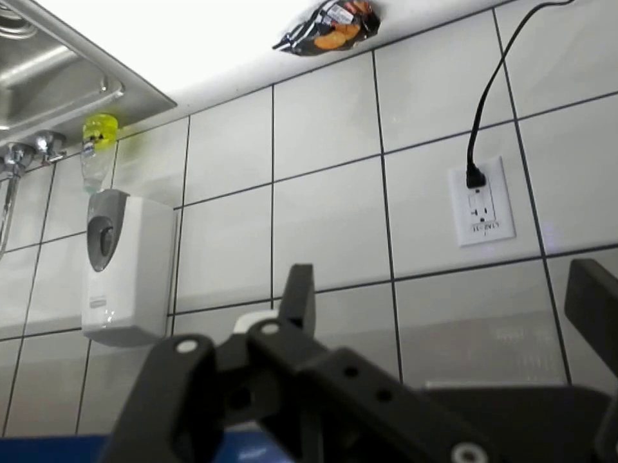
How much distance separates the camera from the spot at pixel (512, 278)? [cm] around 58.1 centimeters
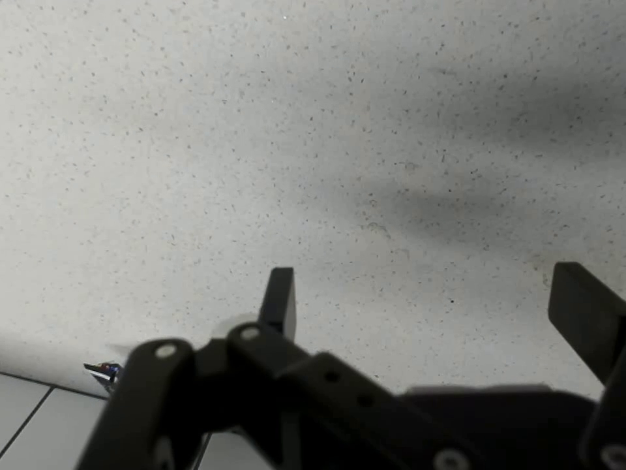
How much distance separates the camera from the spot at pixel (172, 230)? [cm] around 42.4 centimeters
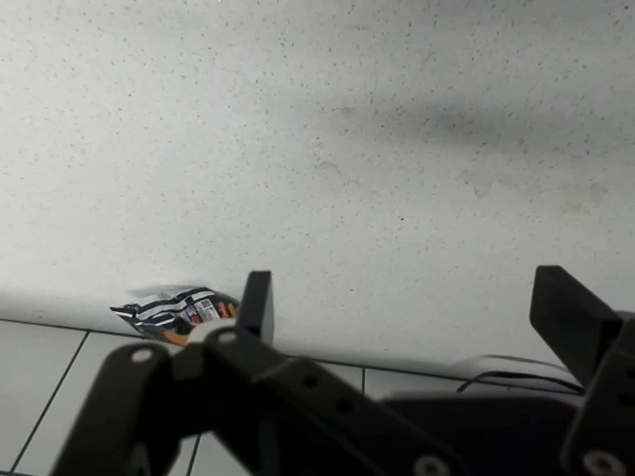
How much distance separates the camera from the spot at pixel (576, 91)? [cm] around 38.1 centimeters
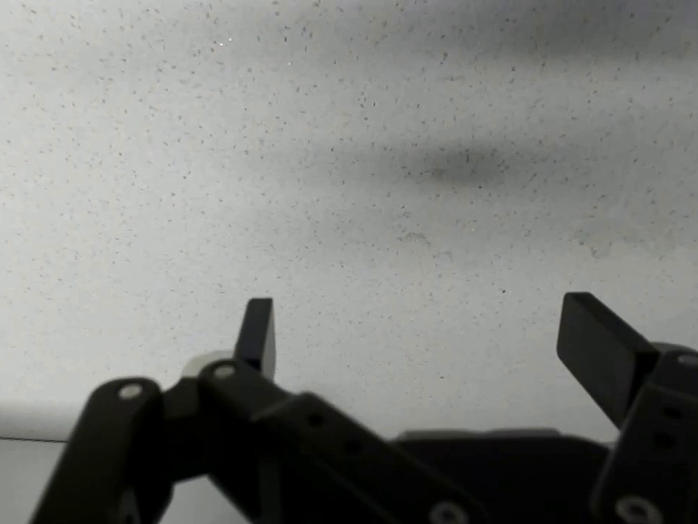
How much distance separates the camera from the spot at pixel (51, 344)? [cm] around 54.7 centimeters
